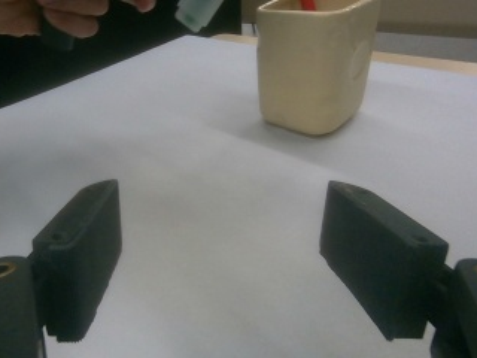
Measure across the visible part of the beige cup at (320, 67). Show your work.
Physical span ≈ 9.8 cm
Endpoints: (258, 67), (368, 67)
Span in pixels = 368 − 258 = 110 px
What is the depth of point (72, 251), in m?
0.067
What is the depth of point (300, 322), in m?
0.174
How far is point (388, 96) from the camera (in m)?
0.353
